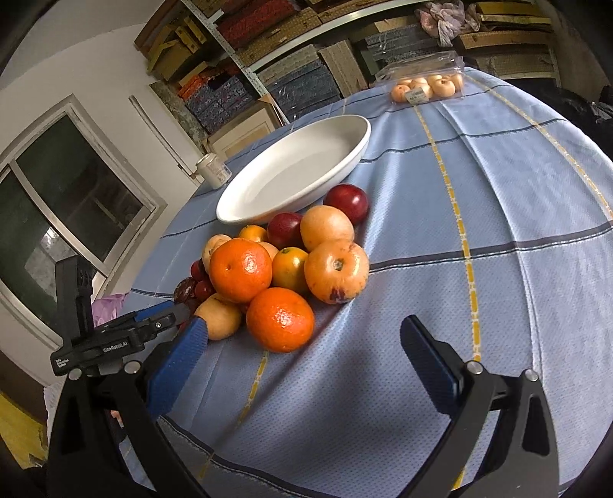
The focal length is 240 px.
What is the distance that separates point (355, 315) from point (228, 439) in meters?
0.137

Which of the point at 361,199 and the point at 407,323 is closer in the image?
the point at 407,323

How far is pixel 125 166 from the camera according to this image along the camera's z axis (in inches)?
44.80

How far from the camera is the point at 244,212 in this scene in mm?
340

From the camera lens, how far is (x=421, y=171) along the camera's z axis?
209mm

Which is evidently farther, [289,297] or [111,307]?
[111,307]

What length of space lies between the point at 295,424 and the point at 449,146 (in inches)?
11.81

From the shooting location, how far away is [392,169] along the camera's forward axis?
0.234m

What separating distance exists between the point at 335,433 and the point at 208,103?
74.76 inches

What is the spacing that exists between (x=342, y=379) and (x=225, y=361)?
113 mm

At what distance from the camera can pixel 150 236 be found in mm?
1226

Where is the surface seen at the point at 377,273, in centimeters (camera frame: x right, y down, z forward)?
(5.5, 1.6, 16.7)

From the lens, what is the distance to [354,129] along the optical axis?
309mm

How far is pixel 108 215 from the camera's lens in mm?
1179

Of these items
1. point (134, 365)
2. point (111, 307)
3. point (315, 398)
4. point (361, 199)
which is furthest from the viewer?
point (111, 307)

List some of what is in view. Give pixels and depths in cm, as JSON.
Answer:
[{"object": "empty white oval plate", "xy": [291, 172], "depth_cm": 36.3}]

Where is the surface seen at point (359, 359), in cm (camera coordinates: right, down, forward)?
(3.5, 6.7, 13.2)

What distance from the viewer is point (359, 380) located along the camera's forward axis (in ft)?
0.402
